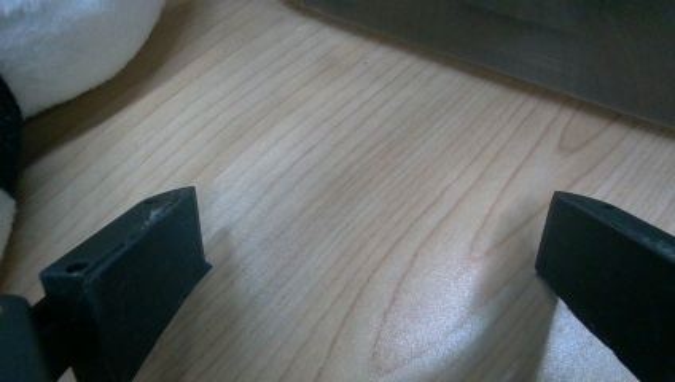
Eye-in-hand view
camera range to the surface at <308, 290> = 9.3 cm
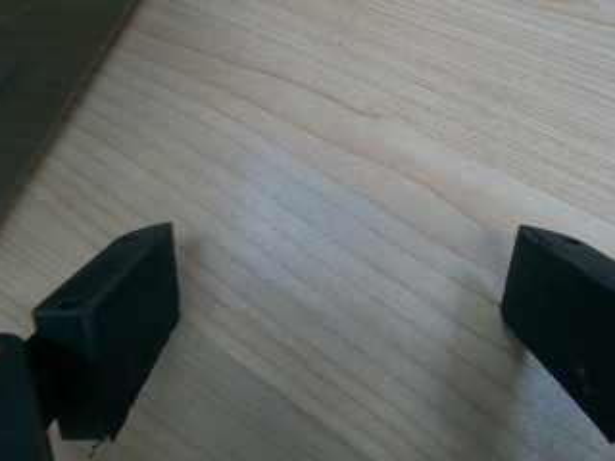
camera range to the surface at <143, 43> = 14.5 cm
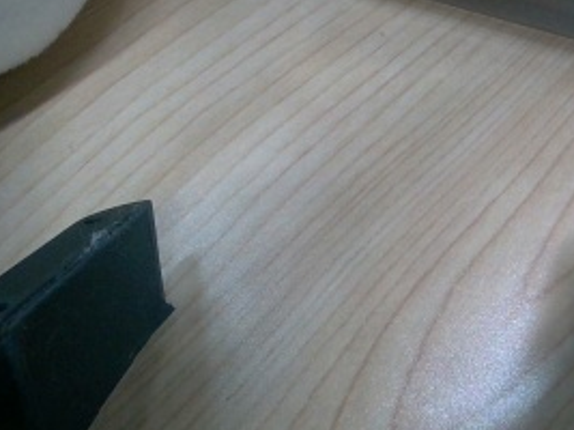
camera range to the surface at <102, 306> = 7.3 cm
